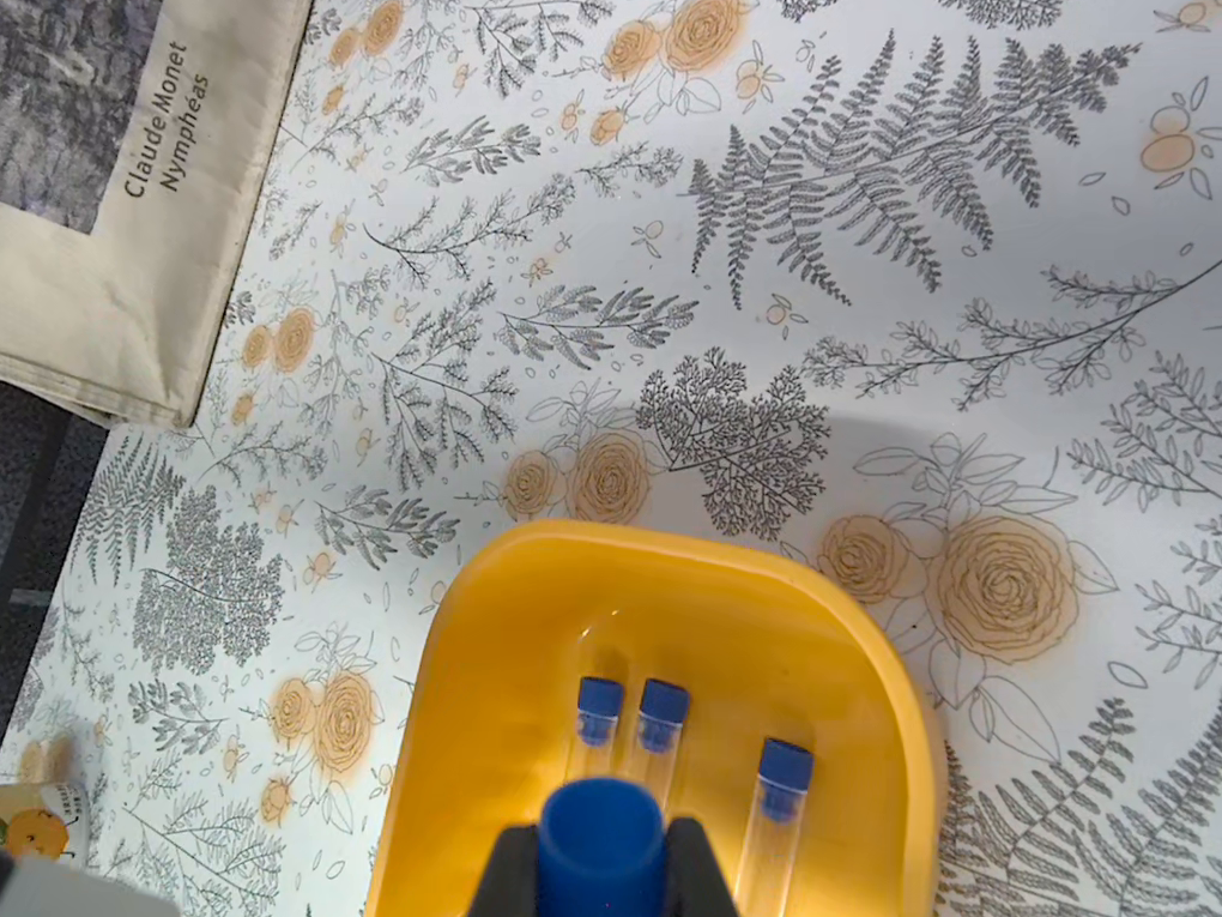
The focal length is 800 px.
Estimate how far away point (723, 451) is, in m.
0.299
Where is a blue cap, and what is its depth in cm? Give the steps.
Pixel: (597, 820)
Edge pixels: (537, 899), (665, 899)
Apparent size = 665 - 537 = 128 px
Actual size: about 1.3 cm
Distance = focal length * actual size / apparent size = 800 * 1.3 / 128 = 8.1 cm
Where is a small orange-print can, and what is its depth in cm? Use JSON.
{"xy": [30, 820], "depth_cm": 46.1}
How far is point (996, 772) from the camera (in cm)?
22.3
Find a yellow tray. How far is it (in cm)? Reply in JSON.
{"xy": [629, 605], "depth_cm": 29.4}
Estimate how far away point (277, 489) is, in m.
0.459
